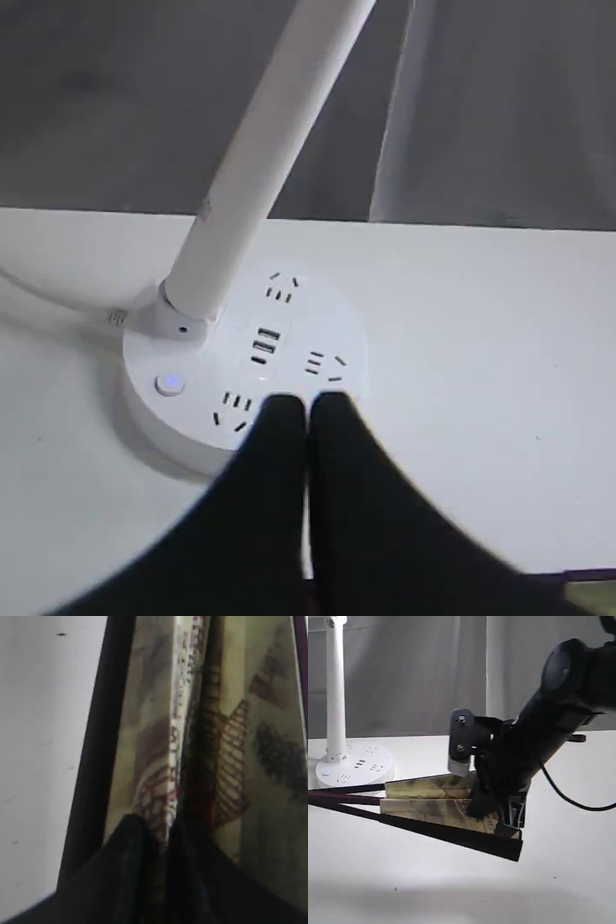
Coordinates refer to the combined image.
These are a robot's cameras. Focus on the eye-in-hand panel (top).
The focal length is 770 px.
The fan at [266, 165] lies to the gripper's left.
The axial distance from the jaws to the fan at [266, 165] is 20.4 cm.
